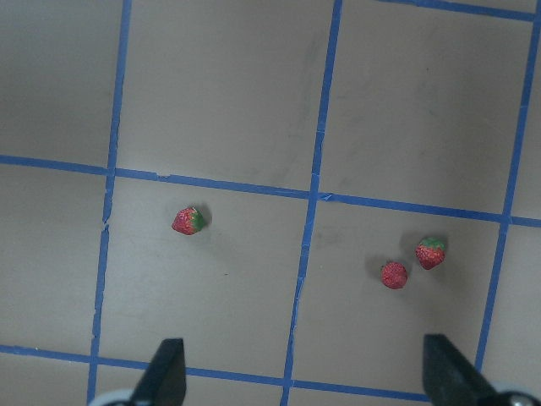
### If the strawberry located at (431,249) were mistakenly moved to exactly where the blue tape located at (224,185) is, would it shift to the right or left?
left

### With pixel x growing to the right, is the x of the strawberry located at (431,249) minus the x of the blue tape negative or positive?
positive

